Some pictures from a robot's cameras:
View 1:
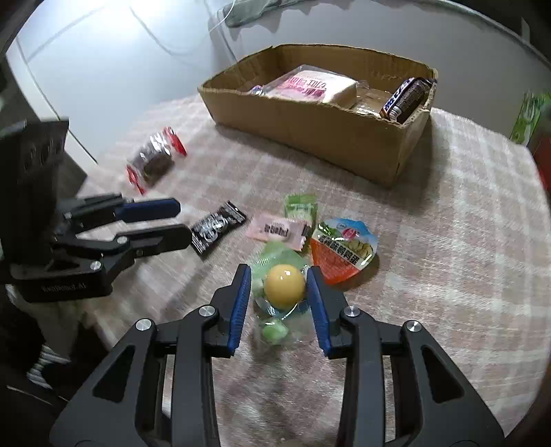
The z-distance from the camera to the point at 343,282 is 5.0 inches.
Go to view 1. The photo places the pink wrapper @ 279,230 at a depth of 6.2 inches.
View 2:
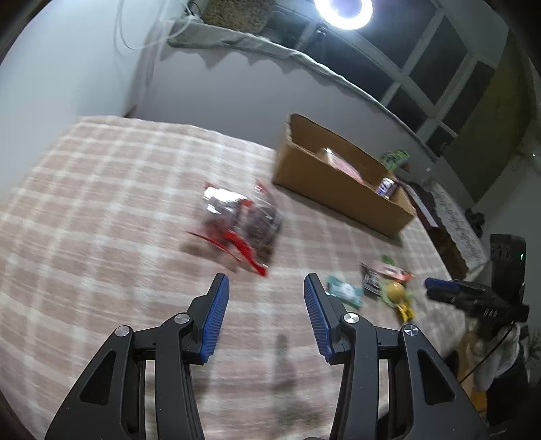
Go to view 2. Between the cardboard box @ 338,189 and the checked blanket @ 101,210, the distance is 11.1 inches.
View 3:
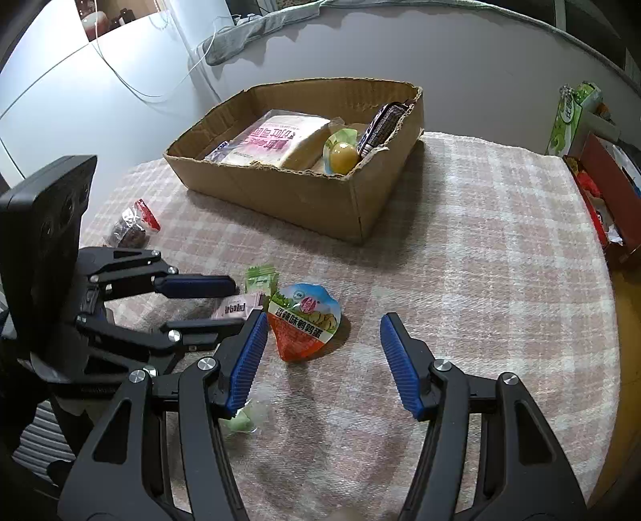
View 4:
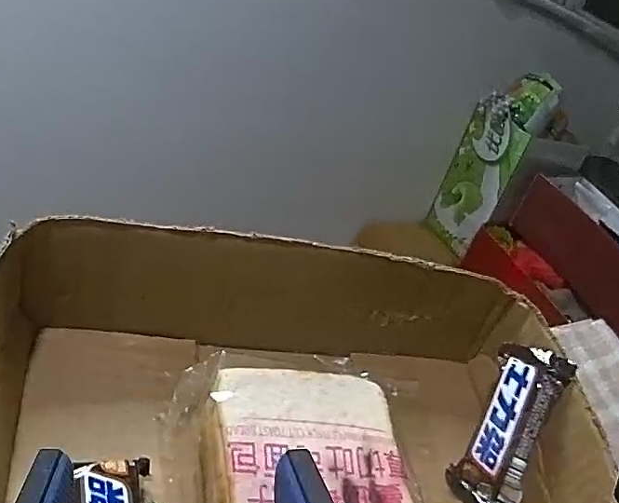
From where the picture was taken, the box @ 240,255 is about 10.0 inches away.
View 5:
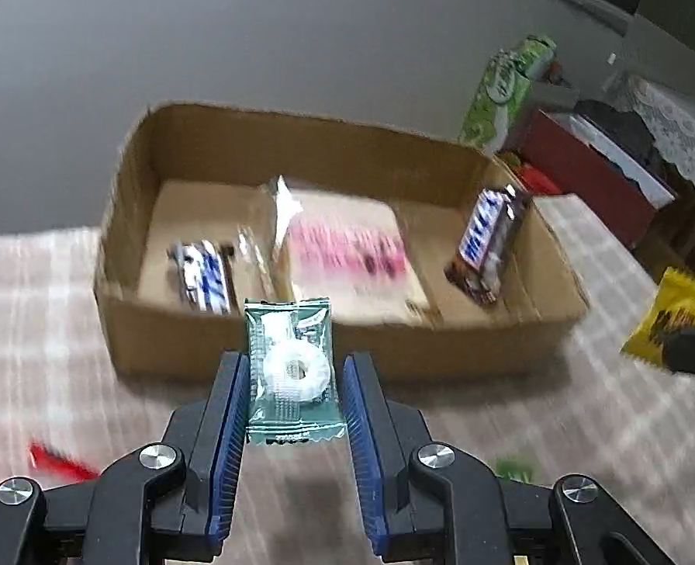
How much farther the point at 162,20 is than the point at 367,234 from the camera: 10.2 inches.
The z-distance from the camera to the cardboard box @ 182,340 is 7.6 inches.
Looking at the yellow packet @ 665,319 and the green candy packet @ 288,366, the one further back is the yellow packet.
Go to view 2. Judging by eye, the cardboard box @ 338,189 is 10.7 inches from the camera.
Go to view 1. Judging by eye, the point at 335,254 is 4.9 inches from the camera.
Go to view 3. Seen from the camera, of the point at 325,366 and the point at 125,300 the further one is the point at 125,300.
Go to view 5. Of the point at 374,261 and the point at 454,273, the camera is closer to the point at 374,261.
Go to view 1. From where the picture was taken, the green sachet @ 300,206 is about 6.5 inches away.
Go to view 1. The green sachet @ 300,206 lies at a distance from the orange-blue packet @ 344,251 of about 2.2 inches.
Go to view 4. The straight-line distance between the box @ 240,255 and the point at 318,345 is 2.7 inches.
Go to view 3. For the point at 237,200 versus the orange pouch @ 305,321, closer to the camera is the orange pouch @ 305,321.
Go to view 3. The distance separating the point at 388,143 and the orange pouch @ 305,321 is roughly 4.6 inches.
